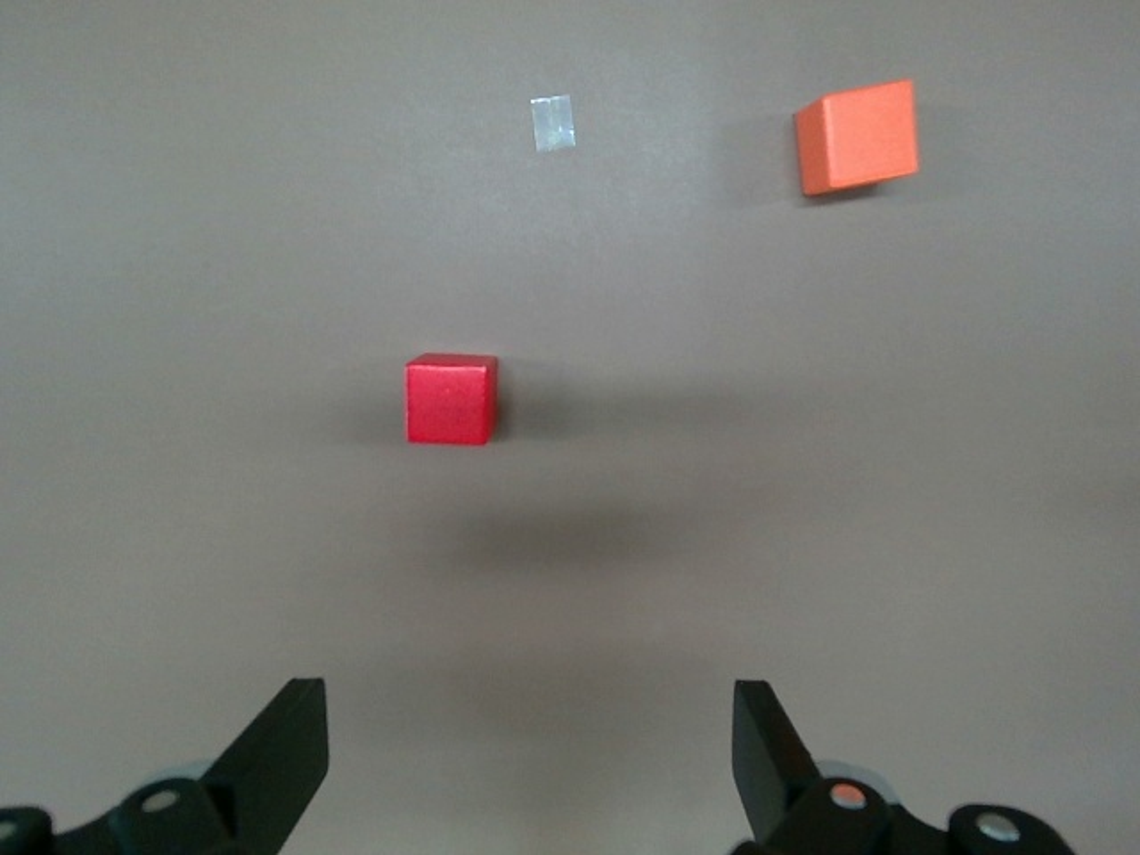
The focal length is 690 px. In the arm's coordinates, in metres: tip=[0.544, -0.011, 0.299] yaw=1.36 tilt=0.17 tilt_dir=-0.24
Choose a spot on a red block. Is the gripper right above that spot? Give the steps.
Red block: pixel (453, 387)
Going straight down, the gripper lands at: (561, 409)
Error right in the image: about -0.061 m
Error up in the image: about 0.027 m
Image right, in the arm's axes = (cos(yaw), sin(yaw)) = (cos(1.36), sin(1.36)) = (0.209, 0.978)
Image up, in the arm's axes = (-sin(yaw), cos(yaw)) = (-0.978, 0.209)
Move = error right * image right + error up * image up = -0.061 * (0.209, 0.978) + 0.027 * (-0.978, 0.209) = (-0.039, -0.054) m
Goal = tip + move = (0.544, -0.011) + (-0.039, -0.054) = (0.505, -0.065) m
Distance to move = sqrt((-0.039)^2 + (-0.054)^2) = 0.067 m
Lined up (within 0.02 m)? 0.067 >= 0.02, so no
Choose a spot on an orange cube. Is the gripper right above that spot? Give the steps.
Orange cube: pixel (857, 138)
Going straight down, the gripper lands at: (561, 409)
Error right in the image: about 0.168 m
Error up in the image: about 0.160 m
Image right, in the arm's axes = (cos(yaw), sin(yaw)) = (cos(1.36), sin(1.36)) = (0.209, 0.978)
Image up, in the arm's axes = (-sin(yaw), cos(yaw)) = (-0.978, 0.209)
Move = error right * image right + error up * image up = 0.168 * (0.209, 0.978) + 0.160 * (-0.978, 0.209) = (-0.121, 0.198) m
Goal = tip + move = (0.544, -0.011) + (-0.121, 0.198) = (0.423, 0.187) m
Distance to move = sqrt((-0.121)^2 + 0.198^2) = 0.232 m
Lined up (within 0.02 m)? 0.232 >= 0.02, so no
